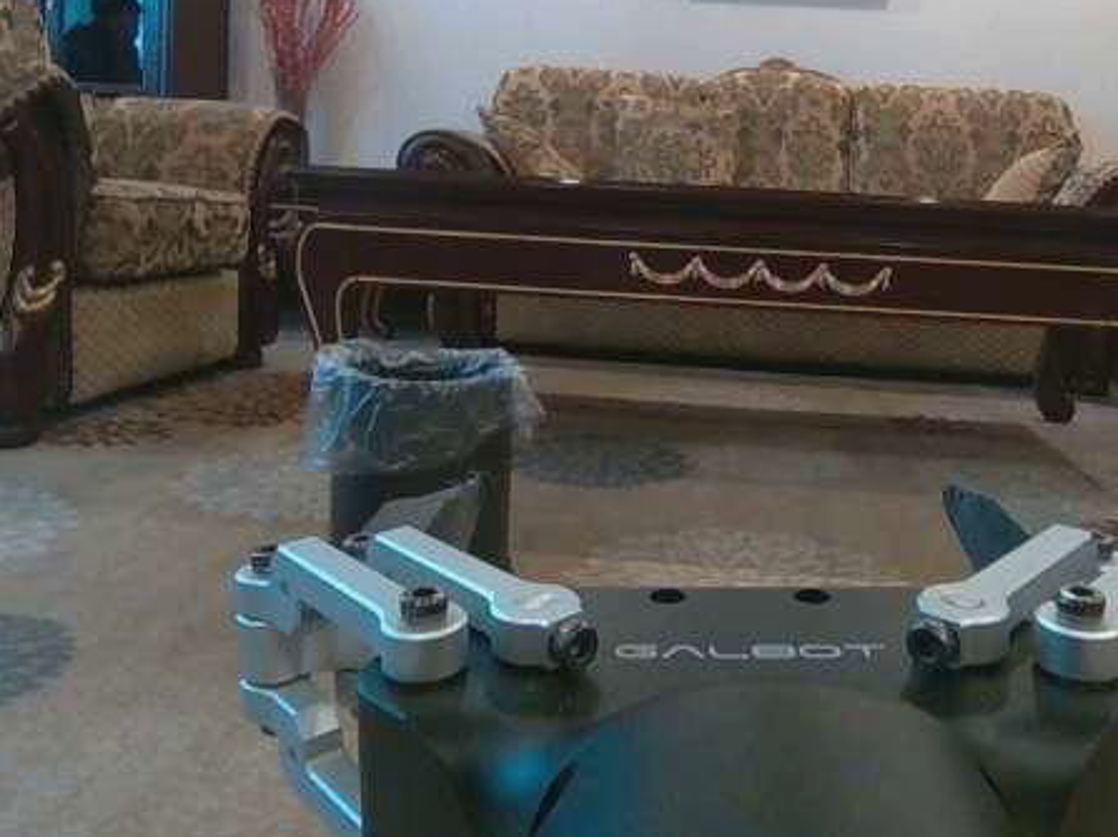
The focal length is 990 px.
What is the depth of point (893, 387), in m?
2.771
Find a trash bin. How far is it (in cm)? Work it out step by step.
Pixel: (409, 422)
Edge pixels: (306, 427), (509, 459)
Size in pixels = √((509 − 306)² + (459 − 427)²) = 206 px
Physical size ≈ 24.0 cm
Distance from the camera = focal length × physical size ÷ size in pixels = 990 × 24.0 ÷ 206 = 115.3 cm
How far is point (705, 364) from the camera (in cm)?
297.4
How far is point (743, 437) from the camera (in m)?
2.071
